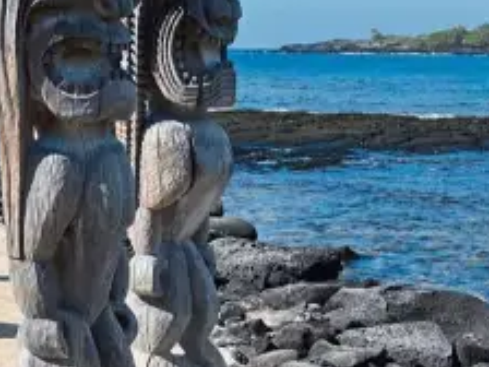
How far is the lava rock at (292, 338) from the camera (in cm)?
894.5
